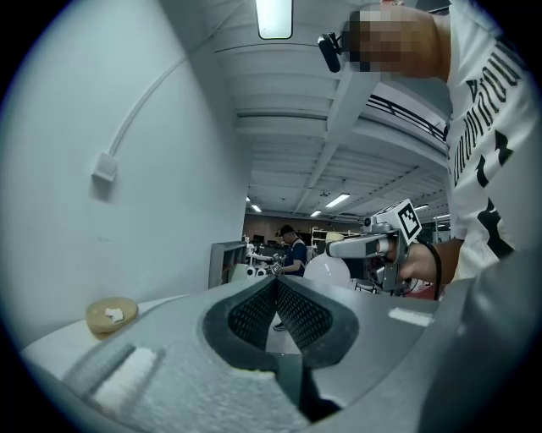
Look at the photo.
The spot at column 362, row 193 is at a depth of three hundred thirty-five centimetres.
The spot at column 377, row 179 is at a depth of two hundred forty-four centimetres.
The spot at column 154, row 199 is at a depth of fifty-five centimetres.
The spot at column 181, row 281 is at a depth of seventy-seven centimetres.
The spot at column 261, row 152 is at a depth of two hundred twenty-two centimetres.
